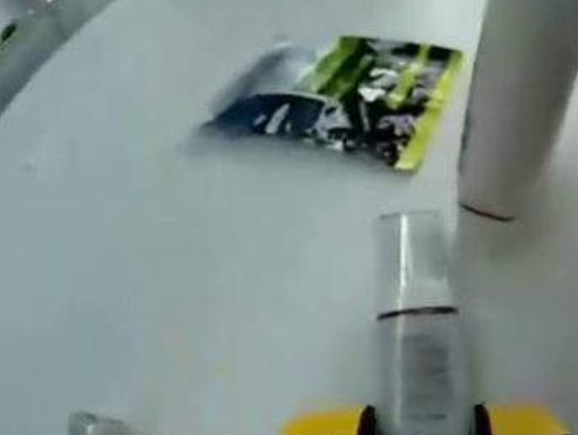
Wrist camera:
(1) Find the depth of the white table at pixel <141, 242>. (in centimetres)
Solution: around 20.6 cm
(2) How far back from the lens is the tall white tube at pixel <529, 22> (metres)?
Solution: around 0.052 m
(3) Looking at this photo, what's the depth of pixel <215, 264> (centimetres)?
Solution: around 17.8 cm
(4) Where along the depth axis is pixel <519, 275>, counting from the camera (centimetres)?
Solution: around 12.5 cm
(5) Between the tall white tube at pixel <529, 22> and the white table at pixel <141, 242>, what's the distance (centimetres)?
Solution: around 21.2 cm
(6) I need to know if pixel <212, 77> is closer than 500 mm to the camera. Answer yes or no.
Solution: yes
